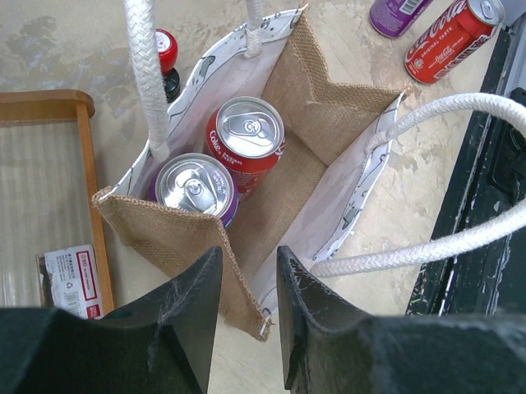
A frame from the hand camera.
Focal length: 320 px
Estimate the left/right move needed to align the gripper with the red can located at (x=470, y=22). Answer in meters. Right 0.252 metres
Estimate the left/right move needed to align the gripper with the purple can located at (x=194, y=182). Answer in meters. Left 0.042 metres
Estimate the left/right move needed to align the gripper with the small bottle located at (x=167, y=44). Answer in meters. Left 0.084 metres
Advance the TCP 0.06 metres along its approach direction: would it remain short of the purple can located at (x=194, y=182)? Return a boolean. True
